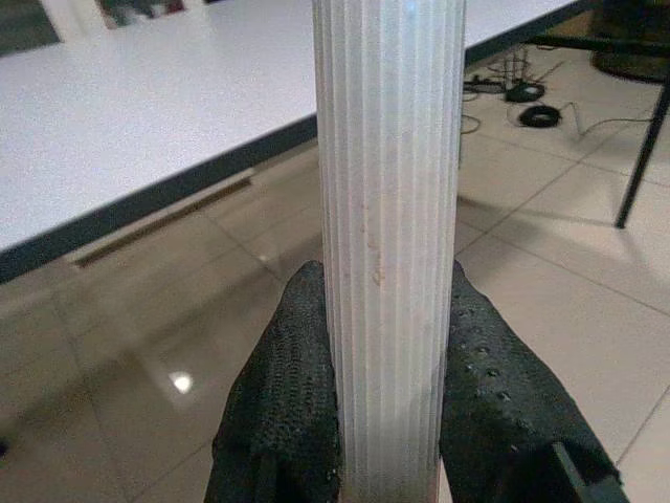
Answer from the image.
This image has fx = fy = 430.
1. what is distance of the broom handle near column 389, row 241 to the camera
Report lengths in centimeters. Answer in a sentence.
The depth is 6.1 cm.
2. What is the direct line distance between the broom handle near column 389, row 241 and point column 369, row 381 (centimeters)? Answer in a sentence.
I'd say 2.2 cm.
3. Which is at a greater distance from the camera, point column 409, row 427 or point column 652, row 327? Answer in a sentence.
I think point column 652, row 327.
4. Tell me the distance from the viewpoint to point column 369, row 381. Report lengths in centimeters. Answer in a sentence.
Its depth is about 6.6 cm.
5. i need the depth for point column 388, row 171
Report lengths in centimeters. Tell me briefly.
Estimated at 5.9 cm.
